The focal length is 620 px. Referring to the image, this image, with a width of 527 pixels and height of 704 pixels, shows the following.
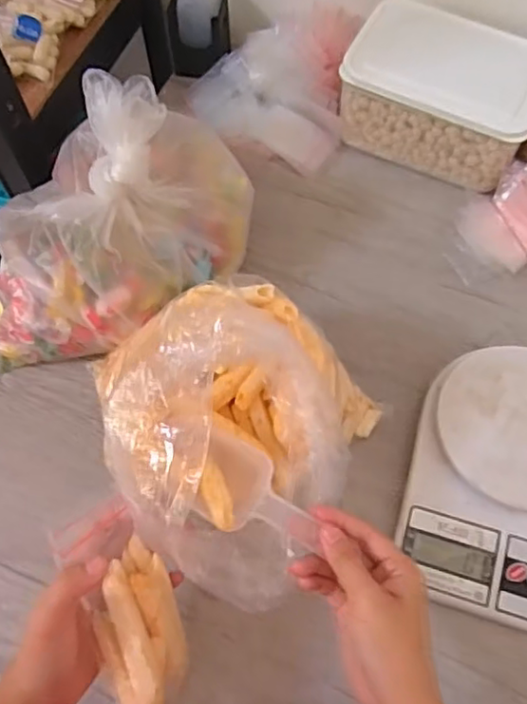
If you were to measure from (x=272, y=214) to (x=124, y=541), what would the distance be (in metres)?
0.356

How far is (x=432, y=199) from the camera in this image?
62.9 centimetres

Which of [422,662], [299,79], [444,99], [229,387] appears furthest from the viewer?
[299,79]

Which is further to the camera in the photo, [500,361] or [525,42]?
[525,42]

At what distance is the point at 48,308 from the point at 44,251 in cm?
5.0

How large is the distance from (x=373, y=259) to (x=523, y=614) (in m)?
0.325

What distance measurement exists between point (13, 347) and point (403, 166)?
42.8cm

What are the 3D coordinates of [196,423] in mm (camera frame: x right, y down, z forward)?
(-39, 41, 353)

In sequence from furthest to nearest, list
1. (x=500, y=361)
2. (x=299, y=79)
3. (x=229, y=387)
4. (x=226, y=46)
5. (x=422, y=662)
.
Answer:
(x=226, y=46) > (x=299, y=79) > (x=500, y=361) > (x=229, y=387) > (x=422, y=662)

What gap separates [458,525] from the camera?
47.9 cm

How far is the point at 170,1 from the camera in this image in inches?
27.27

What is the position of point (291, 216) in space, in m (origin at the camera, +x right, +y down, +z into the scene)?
(0.029, -0.138, 0.628)

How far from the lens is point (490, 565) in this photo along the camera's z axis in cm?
47.0

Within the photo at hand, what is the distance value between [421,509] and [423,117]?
36.7 centimetres

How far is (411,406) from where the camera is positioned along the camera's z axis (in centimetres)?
53.5

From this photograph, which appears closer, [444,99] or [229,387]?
[229,387]

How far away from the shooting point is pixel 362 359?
56.0cm

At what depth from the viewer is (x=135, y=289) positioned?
51.4cm

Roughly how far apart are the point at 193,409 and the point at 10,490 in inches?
9.64

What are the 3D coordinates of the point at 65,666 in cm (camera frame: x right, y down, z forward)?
(-11.2, 17.7, 35.1)

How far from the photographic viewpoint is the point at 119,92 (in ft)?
1.432

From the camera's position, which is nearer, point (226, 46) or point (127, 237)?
point (127, 237)

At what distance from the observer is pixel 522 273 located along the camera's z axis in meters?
0.596
